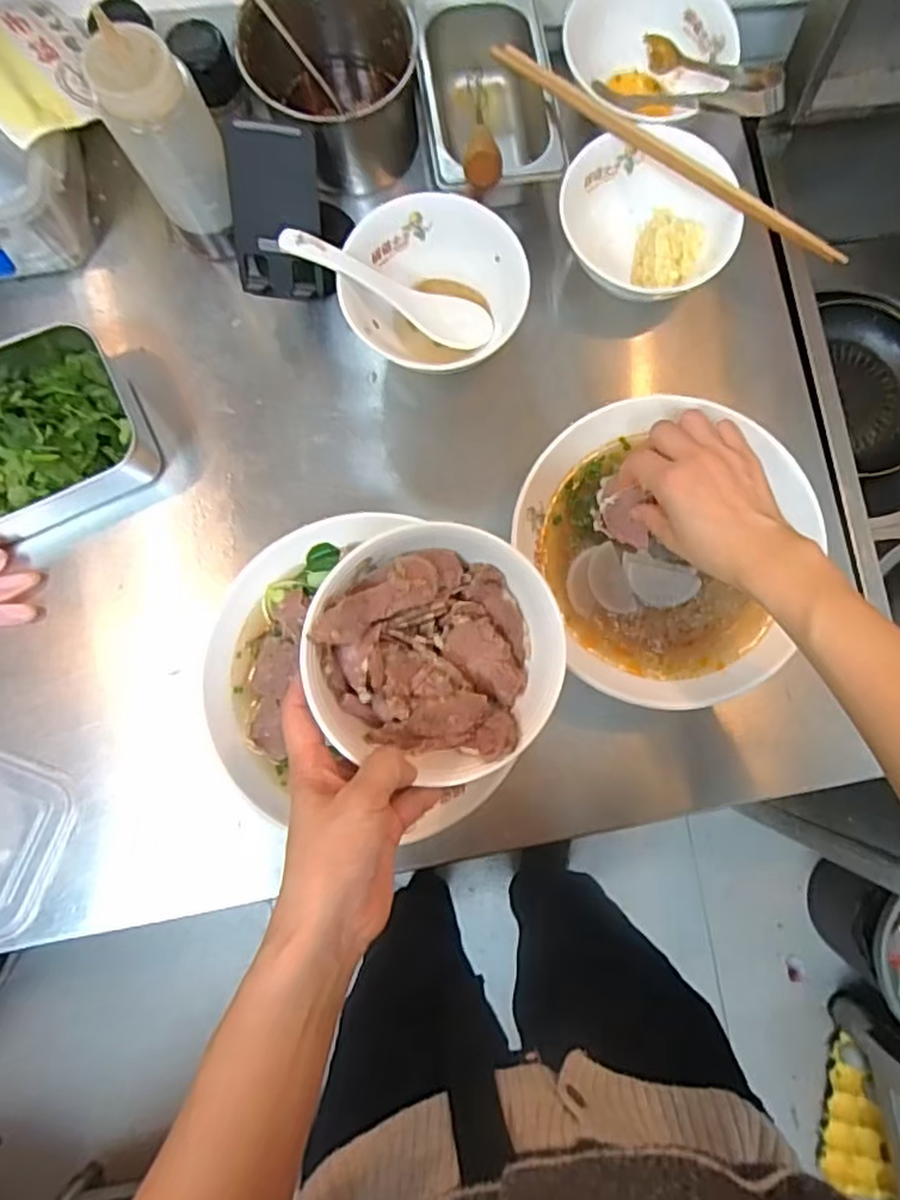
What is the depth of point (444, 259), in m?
0.52
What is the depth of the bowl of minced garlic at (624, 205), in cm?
57.3
